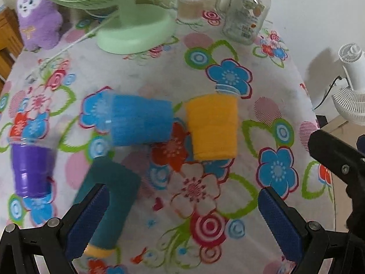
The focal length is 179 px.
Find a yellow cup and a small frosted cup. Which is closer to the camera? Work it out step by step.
Yellow cup: pixel (211, 127), depth ≈ 19.7 cm
Small frosted cup: pixel (189, 3), depth ≈ 29.6 cm
Comparison: 19.7 < 29.6
Answer: yellow cup
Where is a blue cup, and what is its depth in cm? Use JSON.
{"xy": [138, 120], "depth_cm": 19.4}
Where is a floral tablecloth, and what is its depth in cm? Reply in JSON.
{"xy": [210, 221], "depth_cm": 21.0}
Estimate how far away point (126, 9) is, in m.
0.269
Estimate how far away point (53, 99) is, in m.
0.262
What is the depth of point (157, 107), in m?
0.206
